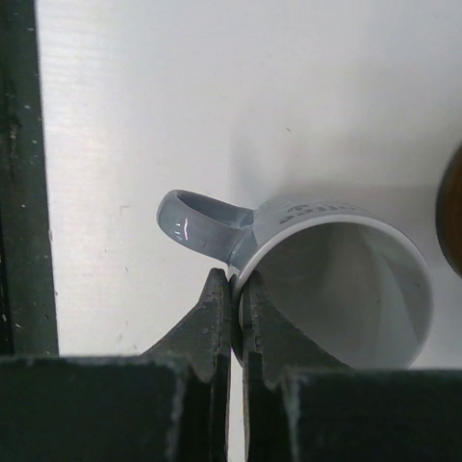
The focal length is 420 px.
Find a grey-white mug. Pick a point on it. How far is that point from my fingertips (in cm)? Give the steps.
Where the fingertips would meet: pixel (238, 278), depth ≈ 14.9 cm
Grey-white mug: pixel (340, 265), depth ≈ 18.5 cm
Ahead = object depth - fingertip depth = 18.5 - 14.9 = 3.6 cm
Right of the fingertips ≈ 4.5 cm
Down from the fingertips ≈ -0.2 cm
Straight-line distance = sqrt(ahead^2 + right^2 + down^2) = sqrt(3.6^2 + 4.5^2 + (-0.2)^2) = 5.8 cm
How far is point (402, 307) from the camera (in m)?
0.153
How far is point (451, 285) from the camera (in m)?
0.229
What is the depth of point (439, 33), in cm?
19.7
